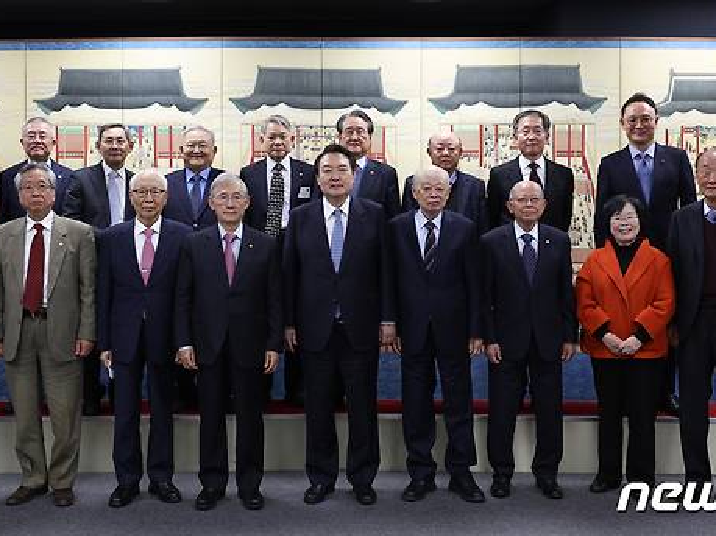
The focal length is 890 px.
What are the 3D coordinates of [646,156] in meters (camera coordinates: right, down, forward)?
(1.57, -0.61, 4.90)

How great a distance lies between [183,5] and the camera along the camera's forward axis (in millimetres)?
7608

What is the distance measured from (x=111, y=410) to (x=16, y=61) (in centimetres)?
321

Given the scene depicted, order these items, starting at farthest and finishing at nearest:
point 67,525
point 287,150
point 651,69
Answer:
point 651,69 > point 287,150 > point 67,525

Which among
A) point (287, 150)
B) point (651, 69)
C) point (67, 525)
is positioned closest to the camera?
point (67, 525)

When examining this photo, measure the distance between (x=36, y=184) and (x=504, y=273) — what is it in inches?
89.5

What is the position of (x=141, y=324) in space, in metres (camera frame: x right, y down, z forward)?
(-1.03, 0.27, 4.16)

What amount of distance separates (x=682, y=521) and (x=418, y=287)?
1.60 meters

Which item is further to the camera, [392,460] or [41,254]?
[392,460]

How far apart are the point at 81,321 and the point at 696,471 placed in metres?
3.08

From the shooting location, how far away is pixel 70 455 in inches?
168

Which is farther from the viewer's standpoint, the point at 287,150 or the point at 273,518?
the point at 287,150

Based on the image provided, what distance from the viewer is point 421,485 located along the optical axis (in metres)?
4.36

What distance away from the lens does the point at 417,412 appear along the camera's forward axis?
433 cm

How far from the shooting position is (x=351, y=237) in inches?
165

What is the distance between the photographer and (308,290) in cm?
418

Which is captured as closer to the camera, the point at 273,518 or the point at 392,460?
the point at 273,518

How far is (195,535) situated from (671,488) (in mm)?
2361

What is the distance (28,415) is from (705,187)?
11.3 feet

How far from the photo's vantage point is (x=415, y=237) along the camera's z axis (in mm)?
4251

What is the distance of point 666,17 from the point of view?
7133 millimetres

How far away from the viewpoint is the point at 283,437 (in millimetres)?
4998

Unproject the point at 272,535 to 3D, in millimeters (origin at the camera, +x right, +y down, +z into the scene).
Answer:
(-372, 1159, 3831)
